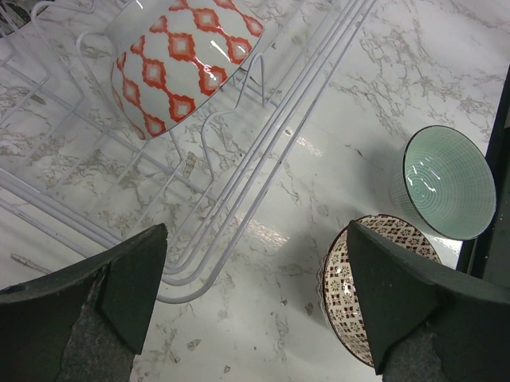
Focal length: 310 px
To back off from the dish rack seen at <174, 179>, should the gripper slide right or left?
right

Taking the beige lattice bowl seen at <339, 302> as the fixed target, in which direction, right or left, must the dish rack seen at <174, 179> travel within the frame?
right

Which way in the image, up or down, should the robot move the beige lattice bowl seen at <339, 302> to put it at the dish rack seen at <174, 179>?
up

